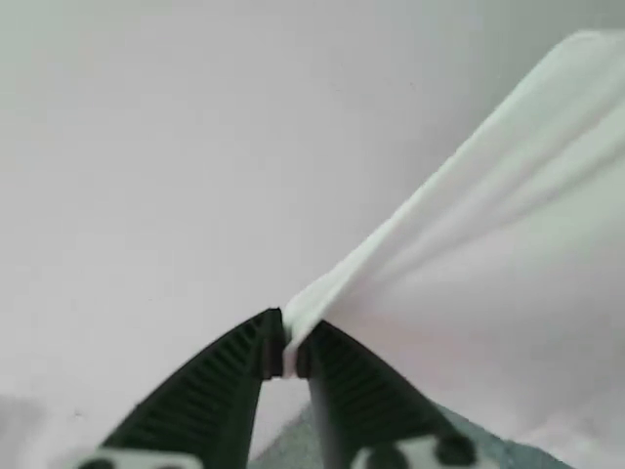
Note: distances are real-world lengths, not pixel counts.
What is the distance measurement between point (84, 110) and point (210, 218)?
11.7cm

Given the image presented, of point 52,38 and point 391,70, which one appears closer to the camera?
point 52,38

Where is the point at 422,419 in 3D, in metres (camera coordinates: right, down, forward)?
(0.021, 0.035, 0.085)

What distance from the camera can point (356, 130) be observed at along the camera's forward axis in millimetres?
359

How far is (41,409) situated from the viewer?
0.373 meters

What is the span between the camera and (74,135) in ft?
1.055

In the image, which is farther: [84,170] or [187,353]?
[187,353]

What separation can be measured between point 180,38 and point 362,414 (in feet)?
1.013

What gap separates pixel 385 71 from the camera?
0.353 m

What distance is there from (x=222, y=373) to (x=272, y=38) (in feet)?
0.961

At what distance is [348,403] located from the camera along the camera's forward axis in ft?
0.300

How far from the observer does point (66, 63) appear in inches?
12.16

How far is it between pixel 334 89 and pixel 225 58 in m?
0.086

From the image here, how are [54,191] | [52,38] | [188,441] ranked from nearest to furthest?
[188,441] → [52,38] → [54,191]

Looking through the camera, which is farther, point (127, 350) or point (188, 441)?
point (127, 350)

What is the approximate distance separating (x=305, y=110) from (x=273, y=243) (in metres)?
0.110

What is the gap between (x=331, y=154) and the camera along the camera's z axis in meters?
0.360

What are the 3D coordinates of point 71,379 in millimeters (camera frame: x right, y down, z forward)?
(-199, 120, 369)

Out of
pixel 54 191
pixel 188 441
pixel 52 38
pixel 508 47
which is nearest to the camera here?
pixel 188 441

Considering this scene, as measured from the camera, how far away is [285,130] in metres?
0.349

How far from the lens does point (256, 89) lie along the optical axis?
0.338m

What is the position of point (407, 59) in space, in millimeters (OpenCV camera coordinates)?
(78, -141, 354)

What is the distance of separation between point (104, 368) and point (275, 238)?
18.0 cm
